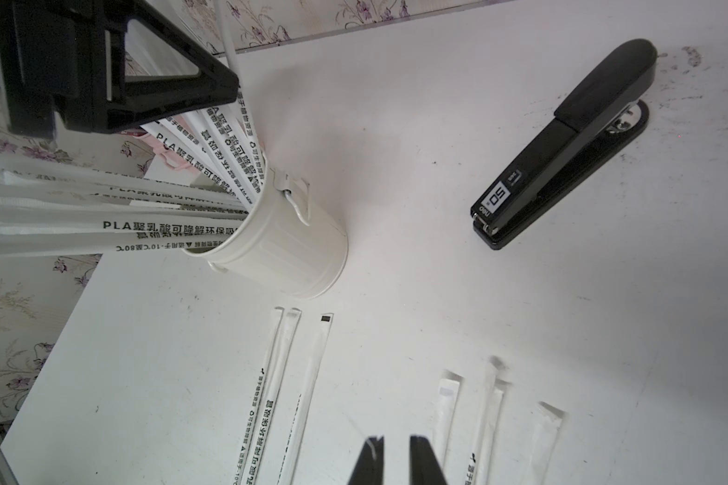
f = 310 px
**Question:** From the fingertips, how far forward (along the gripper axis) is the black stapler at 601,117?
A. 0.17 meters
B. 0.31 meters
**Answer:** A. 0.17 meters

**Question:** Tell me the horizontal and vertical moves to align the end effector with the black stapler at 601,117.
A. right by 0.14 meters; up by 0.08 meters
B. left by 0.14 meters; up by 0.08 meters
C. right by 0.14 meters; down by 0.08 meters
D. left by 0.14 meters; down by 0.08 meters
**Answer:** A. right by 0.14 meters; up by 0.08 meters

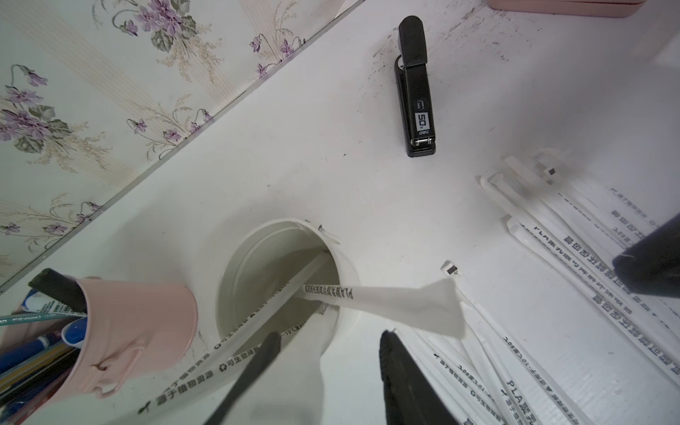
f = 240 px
**Question:** From the fingertips, how far forward (along the gripper axis) is the black stapler at 412,75?
A. 0.14 meters
B. 0.24 meters
**Answer:** B. 0.24 meters

**Question:** Tell me the horizontal and vertical moves to align the end effector with the black stapler at 412,75.
A. right by 0.09 meters; up by 0.09 meters
B. left by 0.09 meters; up by 0.09 meters
C. right by 0.09 meters; down by 0.09 meters
D. left by 0.09 meters; down by 0.09 meters
**Answer:** A. right by 0.09 meters; up by 0.09 meters

